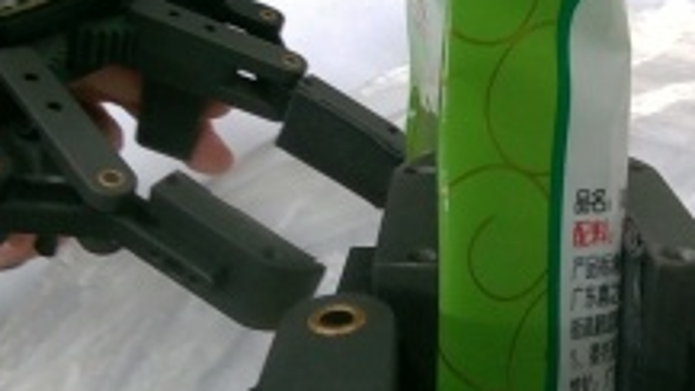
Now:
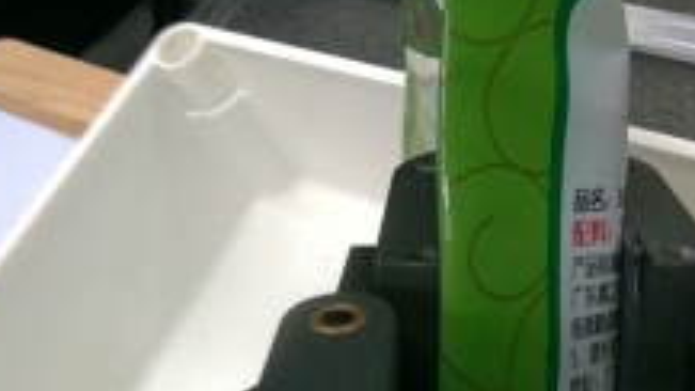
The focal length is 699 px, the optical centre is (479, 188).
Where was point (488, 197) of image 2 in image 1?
moved
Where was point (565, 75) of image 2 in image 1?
moved
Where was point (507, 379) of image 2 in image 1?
moved
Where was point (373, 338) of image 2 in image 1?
on the gripper
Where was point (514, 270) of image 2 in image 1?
moved
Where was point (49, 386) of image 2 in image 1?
out of view
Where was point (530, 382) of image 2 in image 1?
moved
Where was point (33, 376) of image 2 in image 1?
out of view
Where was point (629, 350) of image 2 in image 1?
on the gripper
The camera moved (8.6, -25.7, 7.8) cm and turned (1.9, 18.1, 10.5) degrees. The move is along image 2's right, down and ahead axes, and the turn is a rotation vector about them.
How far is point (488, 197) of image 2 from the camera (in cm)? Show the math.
Match in image 1: it moved, so can't triangulate
Estimated depth ≈ 7.5 cm
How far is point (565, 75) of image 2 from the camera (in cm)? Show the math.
Match in image 1: it moved, so can't triangulate
Estimated depth ≈ 7.4 cm
